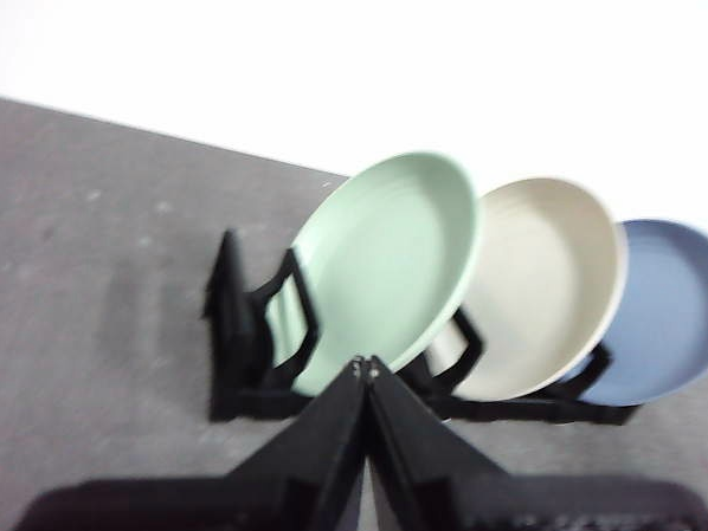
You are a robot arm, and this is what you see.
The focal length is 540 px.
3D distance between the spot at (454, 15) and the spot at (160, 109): 0.39 m.
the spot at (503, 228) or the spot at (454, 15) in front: The spot at (503, 228).
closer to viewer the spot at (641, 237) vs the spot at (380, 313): The spot at (380, 313).
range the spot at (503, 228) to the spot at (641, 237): 0.16 m.
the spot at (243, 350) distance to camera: 0.34 m.
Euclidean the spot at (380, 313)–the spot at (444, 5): 0.49 m.
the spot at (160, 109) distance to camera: 0.68 m.
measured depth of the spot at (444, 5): 0.69 m.
